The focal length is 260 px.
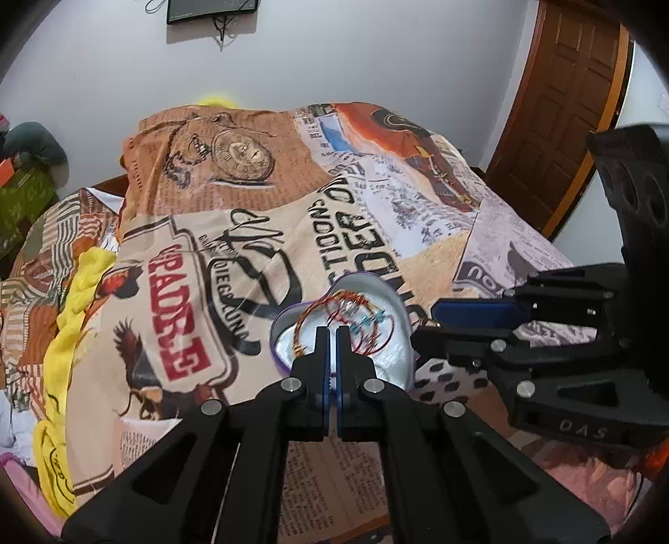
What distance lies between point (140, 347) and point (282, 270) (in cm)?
14.0

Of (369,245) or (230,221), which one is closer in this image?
(369,245)

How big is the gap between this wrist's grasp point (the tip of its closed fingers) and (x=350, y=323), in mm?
51

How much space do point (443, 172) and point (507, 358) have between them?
1.697 ft

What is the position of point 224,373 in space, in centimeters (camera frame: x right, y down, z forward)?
(-8.4, 7.8, 17.1)

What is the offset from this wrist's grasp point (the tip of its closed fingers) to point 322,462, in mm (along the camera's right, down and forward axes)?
(-8, 88, 0)

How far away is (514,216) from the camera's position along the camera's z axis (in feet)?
1.125

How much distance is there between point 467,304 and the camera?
0.130m

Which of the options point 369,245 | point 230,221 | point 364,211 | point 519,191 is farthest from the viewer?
point 519,191

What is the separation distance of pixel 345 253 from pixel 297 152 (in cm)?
36.4

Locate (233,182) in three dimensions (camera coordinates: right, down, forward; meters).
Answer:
(-0.170, -0.145, 0.388)

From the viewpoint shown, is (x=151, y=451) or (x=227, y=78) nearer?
(x=151, y=451)

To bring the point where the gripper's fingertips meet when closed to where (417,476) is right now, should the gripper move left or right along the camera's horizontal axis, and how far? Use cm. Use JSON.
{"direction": "right", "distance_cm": 1.9}

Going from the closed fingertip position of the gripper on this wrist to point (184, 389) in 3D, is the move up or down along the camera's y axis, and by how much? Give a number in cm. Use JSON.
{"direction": "down", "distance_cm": 5.1}

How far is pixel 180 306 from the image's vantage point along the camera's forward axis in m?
0.180

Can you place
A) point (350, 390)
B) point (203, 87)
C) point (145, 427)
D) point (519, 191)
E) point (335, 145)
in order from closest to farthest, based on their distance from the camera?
point (350, 390)
point (145, 427)
point (335, 145)
point (203, 87)
point (519, 191)

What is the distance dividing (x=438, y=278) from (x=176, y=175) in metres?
0.403

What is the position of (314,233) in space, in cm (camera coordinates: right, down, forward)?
(-2.1, -3.7, 25.8)

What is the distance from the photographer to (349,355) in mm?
96

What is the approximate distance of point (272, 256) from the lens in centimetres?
23.5

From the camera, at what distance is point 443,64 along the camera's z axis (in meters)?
1.115

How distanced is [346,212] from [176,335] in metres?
0.221

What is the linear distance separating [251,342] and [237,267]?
7.0cm

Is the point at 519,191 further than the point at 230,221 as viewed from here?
Yes

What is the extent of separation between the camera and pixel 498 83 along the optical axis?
4.196ft

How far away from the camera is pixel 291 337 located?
0.170 m

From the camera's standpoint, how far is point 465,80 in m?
1.235
